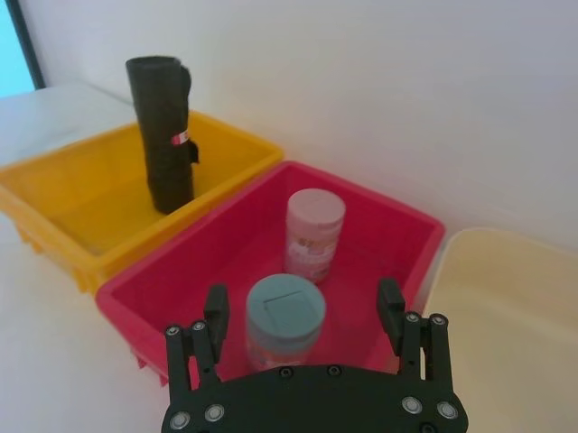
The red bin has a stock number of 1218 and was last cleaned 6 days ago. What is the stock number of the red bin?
The red bin's stock number is 1218.
From the camera's point of view, is the surface at [530, 15] or the blue-lidded jar at pixel [284, 315] farther away?
The surface at [530, 15].
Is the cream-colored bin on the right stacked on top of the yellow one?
No, it isn't.
I'd like the distance from the camera to the surface at [522, 142]. [millimeters]
317 millimetres.
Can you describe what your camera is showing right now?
A dark two-fingered gripper is held over a row of colored plastic bins against a pale wall, with two lidded containers in the red bin and a tall black object in the yellow one.
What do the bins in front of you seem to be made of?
They seem to be made of plastic.
